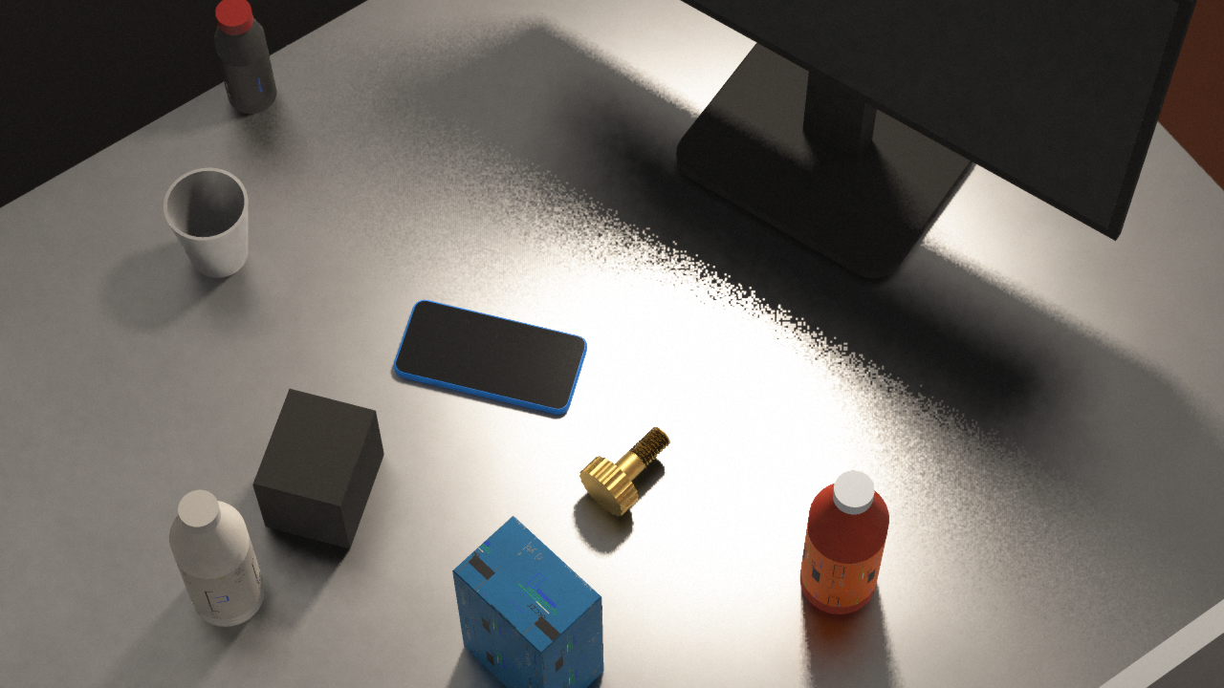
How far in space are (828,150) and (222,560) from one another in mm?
648

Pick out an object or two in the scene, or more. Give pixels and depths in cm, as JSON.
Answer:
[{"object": "bottle", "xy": [216, 560], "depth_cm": 197.5}, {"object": "cup", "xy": [209, 220], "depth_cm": 223.1}]

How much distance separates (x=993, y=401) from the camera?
7.108ft

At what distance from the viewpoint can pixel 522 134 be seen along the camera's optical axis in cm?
229.0

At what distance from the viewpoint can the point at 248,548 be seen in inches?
78.89

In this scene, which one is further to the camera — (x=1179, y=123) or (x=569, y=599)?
(x=1179, y=123)

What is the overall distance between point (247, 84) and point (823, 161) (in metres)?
0.498

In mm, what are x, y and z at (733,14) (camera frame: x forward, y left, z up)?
(2179, -100, 271)

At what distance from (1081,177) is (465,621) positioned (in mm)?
589

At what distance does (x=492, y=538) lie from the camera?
1945mm

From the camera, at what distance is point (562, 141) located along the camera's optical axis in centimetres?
228.6

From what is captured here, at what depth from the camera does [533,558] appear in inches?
76.29

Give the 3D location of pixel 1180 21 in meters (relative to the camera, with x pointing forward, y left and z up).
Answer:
(1.837, -0.395, 0.224)

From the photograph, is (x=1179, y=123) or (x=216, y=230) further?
(x=1179, y=123)

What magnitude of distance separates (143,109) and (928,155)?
0.796 meters

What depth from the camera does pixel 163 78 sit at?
2.562 metres

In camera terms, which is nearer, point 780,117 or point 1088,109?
point 1088,109

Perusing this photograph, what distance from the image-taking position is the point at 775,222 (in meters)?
2.237
